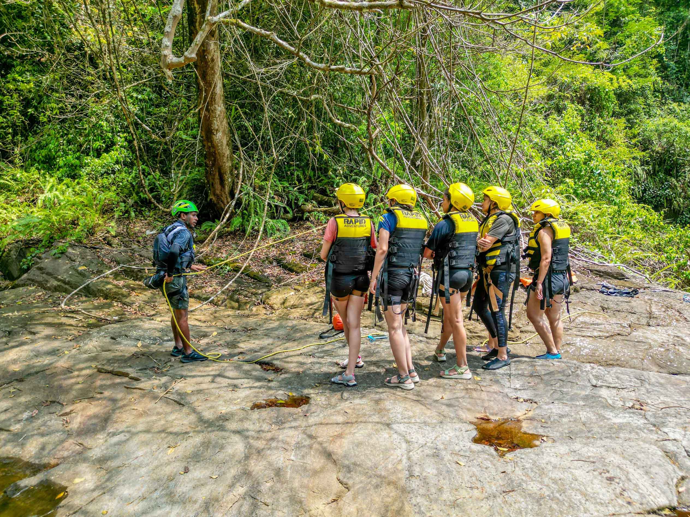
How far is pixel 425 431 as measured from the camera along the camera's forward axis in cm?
339

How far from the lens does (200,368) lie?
4.91 meters

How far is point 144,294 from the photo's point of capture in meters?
7.23

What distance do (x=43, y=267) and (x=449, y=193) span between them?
268 inches

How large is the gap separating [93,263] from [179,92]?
470 cm

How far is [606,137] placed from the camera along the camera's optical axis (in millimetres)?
17141

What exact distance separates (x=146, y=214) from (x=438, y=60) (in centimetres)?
677

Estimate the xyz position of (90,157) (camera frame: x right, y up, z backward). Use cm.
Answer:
(-554, 219, -977)

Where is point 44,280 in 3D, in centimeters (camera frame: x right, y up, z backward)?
(-484, -36, -725)

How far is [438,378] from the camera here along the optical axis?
457 centimetres

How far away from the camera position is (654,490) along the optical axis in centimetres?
251

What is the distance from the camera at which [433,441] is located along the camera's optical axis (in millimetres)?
3244

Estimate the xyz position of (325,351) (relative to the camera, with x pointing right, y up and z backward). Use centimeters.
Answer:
(-23, -113, -545)

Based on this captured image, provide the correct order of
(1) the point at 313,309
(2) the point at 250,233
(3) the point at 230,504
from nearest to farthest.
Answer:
(3) the point at 230,504, (1) the point at 313,309, (2) the point at 250,233

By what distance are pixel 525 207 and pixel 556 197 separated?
0.64 m

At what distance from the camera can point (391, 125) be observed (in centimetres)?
955

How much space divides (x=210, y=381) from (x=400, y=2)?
421 centimetres

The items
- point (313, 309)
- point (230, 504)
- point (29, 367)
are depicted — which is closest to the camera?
point (230, 504)

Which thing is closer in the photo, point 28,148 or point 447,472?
point 447,472

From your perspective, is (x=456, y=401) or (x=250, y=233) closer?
(x=456, y=401)

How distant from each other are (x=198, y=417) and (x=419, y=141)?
4726mm

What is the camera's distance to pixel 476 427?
11.5 ft

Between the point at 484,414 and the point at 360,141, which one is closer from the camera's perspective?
the point at 484,414
